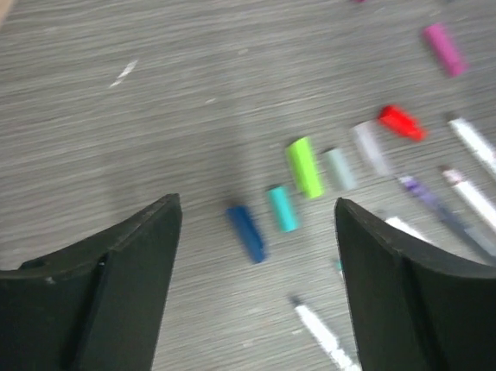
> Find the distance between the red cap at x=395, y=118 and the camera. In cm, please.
23.9 cm
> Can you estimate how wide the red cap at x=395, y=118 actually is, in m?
0.015 m
